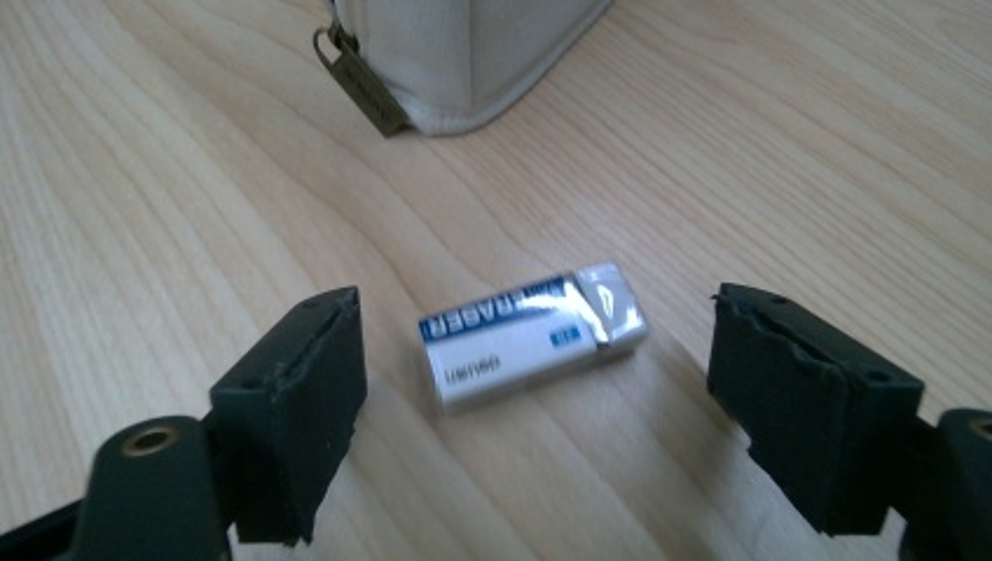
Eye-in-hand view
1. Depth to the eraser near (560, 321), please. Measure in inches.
Somewhere near 4.0 inches.
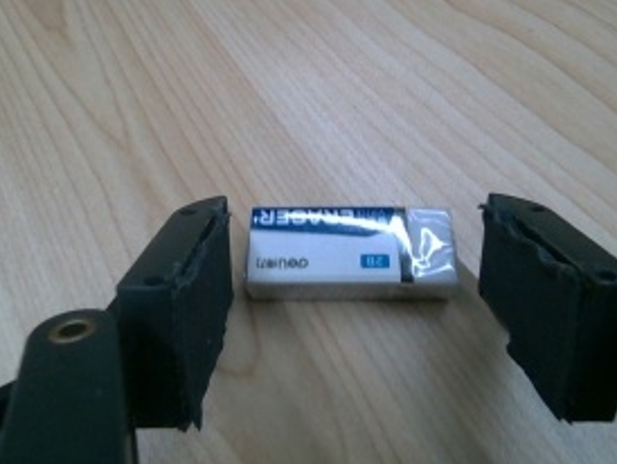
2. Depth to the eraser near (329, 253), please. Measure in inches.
Somewhere near 4.1 inches.
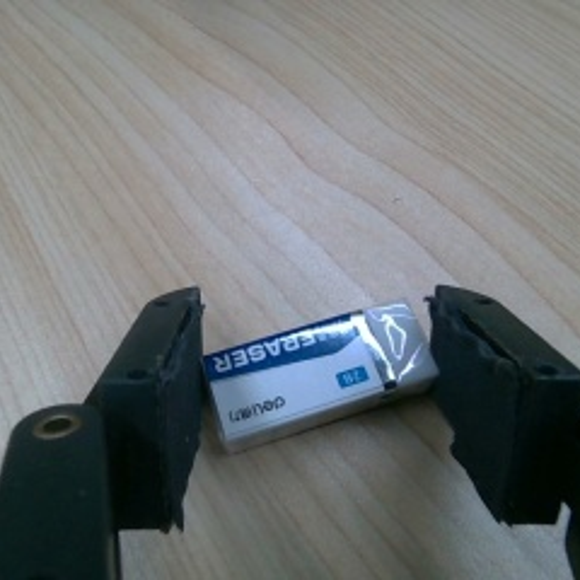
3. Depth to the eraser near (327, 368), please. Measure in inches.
Somewhere near 3.3 inches.
